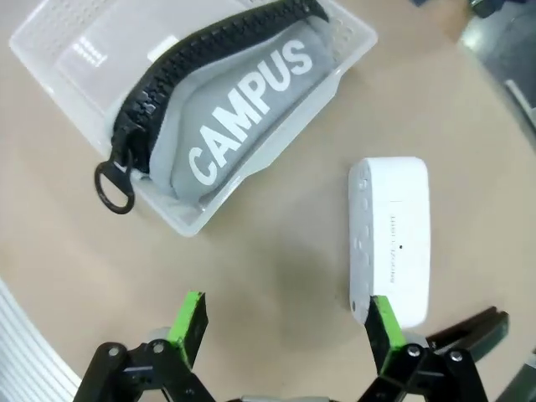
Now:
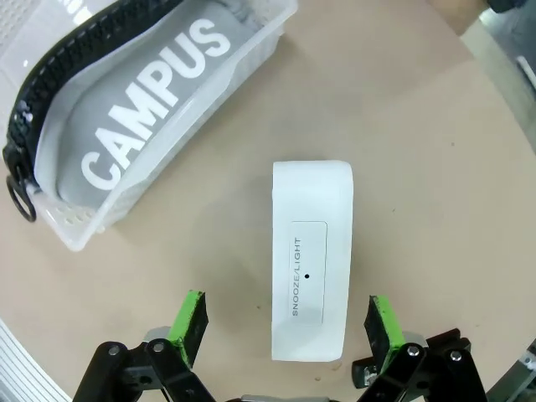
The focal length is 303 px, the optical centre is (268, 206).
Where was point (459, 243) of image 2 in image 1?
[488, 231]
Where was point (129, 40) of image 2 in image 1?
[249, 48]
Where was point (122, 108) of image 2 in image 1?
[224, 110]
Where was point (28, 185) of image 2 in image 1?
[134, 171]
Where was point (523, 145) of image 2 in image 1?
[528, 149]
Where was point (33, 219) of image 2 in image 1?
[127, 212]
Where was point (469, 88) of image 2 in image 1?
[484, 105]
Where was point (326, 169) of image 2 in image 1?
[407, 162]
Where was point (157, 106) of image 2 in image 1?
[252, 112]
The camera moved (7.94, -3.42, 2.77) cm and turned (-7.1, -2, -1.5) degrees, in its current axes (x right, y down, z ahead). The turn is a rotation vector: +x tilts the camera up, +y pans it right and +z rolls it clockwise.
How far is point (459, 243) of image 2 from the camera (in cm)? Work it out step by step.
In image 1: (488, 231)
Lens distortion: too large to triangulate
Depth by eye ≈ 24.8 cm
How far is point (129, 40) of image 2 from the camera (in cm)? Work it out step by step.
In image 1: (249, 48)
Lens distortion: too large to triangulate
Depth by eye ≈ 14.9 cm
